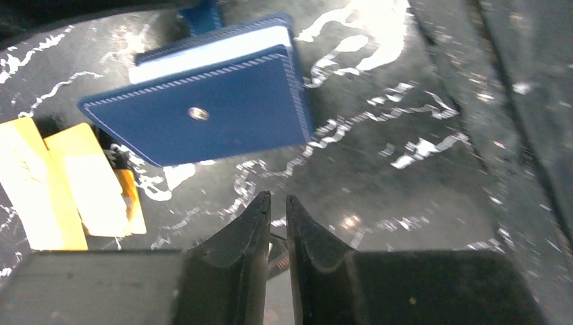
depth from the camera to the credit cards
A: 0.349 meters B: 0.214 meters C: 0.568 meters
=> B
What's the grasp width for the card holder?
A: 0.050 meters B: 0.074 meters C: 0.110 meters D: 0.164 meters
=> B
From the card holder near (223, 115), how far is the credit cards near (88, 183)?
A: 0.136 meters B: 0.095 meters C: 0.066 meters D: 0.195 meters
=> A
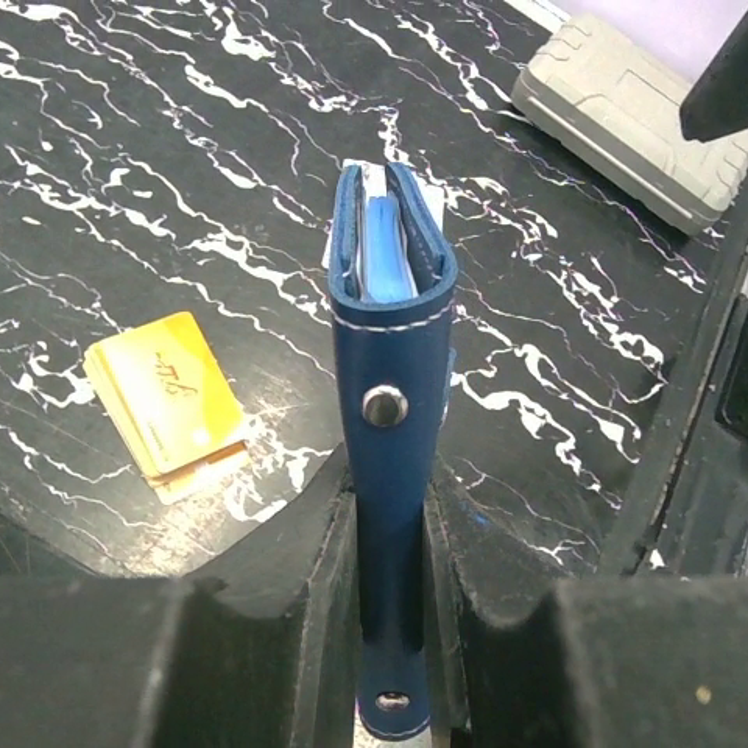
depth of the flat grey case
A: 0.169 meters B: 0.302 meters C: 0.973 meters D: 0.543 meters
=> D
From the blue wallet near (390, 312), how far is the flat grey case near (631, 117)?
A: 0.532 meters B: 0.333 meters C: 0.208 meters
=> A
